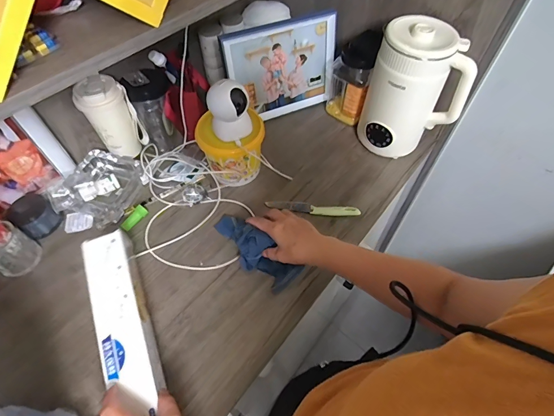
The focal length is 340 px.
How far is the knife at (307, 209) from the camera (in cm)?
70.5
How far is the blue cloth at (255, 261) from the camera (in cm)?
61.6
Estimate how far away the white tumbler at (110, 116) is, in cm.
70.3
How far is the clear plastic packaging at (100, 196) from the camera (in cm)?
70.2
